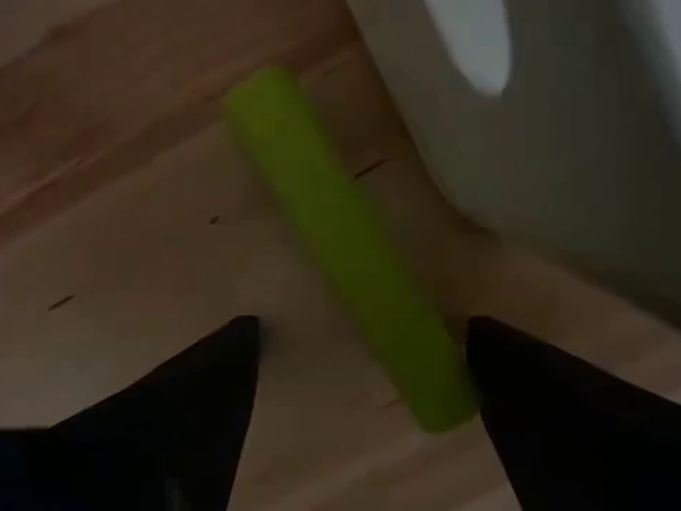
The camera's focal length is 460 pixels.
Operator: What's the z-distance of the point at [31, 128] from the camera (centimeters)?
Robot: around 10 cm
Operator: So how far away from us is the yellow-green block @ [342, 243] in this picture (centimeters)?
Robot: around 9 cm
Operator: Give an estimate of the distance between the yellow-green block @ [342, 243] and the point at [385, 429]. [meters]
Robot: around 0.05 m
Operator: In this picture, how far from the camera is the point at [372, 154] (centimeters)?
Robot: around 11 cm
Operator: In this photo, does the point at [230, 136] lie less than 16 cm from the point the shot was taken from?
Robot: yep
